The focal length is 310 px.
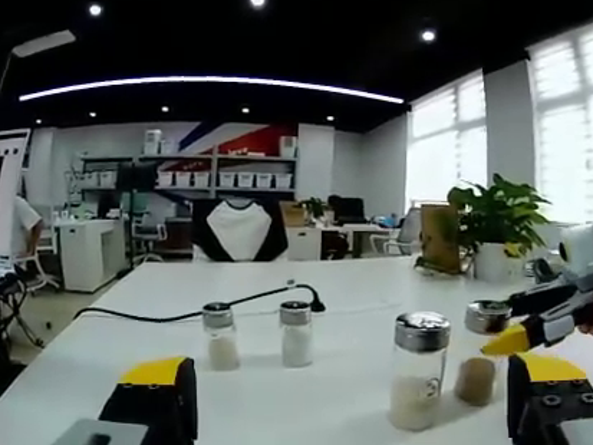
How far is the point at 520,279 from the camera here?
2.550 ft

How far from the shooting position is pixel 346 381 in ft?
1.147

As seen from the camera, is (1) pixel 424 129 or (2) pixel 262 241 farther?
(1) pixel 424 129

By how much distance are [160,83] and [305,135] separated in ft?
8.902

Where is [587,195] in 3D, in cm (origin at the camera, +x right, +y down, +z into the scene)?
(218.6, -22.5, 148.7)

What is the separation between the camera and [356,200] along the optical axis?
3569 millimetres

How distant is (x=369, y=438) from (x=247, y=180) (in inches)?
194.75

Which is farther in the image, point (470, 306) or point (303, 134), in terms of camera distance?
point (303, 134)

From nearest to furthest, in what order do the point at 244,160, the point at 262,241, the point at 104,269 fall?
the point at 262,241, the point at 104,269, the point at 244,160

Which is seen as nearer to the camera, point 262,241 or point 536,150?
point 262,241

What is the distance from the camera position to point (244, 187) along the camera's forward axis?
16.405ft

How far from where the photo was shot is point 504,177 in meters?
2.361

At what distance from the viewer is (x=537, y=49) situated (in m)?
1.789

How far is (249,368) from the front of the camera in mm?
386

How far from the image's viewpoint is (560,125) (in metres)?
1.702

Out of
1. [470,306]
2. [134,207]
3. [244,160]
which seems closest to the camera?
[470,306]

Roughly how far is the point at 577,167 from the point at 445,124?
6.489 ft

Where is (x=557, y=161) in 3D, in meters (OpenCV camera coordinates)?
(2.129, -0.538, 1.770)

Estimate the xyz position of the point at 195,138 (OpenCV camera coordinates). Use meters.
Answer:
(-1.876, -1.503, 5.164)

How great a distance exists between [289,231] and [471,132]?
230.5cm

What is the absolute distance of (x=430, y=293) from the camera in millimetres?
730

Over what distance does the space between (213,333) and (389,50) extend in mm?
3610

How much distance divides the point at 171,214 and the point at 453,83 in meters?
4.687
